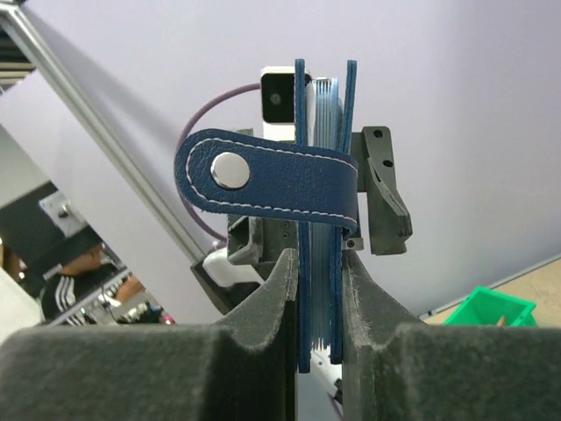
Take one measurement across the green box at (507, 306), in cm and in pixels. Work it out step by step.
Real size ≈ 12.5 cm
Edge pixels: (460, 305), (535, 307)
Apparent size = √((535 − 460)² + (307 − 305)²) = 75 px
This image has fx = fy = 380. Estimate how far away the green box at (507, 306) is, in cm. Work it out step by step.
Depth = focal length × real size / apparent size = 380 × 12.5 / 75 = 63.3 cm
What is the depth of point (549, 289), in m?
0.701
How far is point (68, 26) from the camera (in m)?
0.698
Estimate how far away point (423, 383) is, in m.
0.033
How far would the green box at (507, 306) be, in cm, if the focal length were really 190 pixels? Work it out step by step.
Depth = focal length × real size / apparent size = 190 × 12.5 / 75 = 31.7 cm
